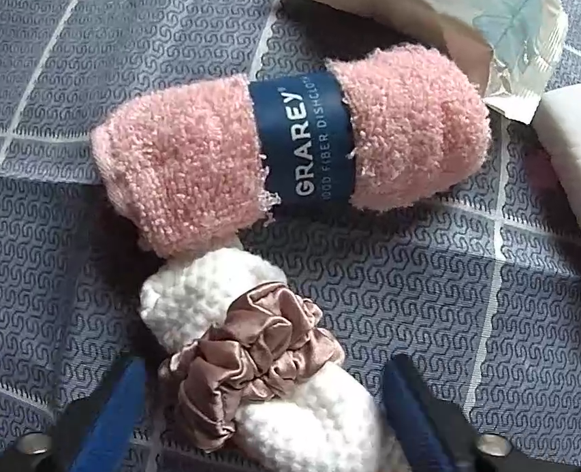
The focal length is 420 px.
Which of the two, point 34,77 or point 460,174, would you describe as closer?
point 460,174

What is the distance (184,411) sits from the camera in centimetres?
10.9

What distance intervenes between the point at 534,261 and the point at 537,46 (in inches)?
3.47

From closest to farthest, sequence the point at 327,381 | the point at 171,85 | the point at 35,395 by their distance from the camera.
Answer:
the point at 327,381 < the point at 35,395 < the point at 171,85

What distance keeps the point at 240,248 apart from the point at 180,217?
0.91 inches

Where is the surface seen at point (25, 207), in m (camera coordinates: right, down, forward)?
(-0.106, -0.012, 0.144)

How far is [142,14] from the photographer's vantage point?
0.165 metres

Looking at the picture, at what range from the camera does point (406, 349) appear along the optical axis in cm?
13.7

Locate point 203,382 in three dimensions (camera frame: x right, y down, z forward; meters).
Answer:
(-0.023, 0.039, 0.105)

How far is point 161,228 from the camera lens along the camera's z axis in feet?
0.384

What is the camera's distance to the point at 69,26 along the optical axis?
16.5 cm

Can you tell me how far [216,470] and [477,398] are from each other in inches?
3.80

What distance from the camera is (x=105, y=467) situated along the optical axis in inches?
2.95

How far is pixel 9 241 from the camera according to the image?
0.141m

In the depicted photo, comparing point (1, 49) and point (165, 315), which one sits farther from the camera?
point (1, 49)

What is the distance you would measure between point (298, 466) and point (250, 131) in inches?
3.59

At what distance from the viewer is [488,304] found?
0.465 ft

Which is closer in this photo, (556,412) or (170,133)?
(170,133)

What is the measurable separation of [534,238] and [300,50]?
0.122m

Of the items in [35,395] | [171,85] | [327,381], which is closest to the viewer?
[327,381]

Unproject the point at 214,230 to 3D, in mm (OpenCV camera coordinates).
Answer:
(-22, -2, 122)

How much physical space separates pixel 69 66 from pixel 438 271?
0.178 metres

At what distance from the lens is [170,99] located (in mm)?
119
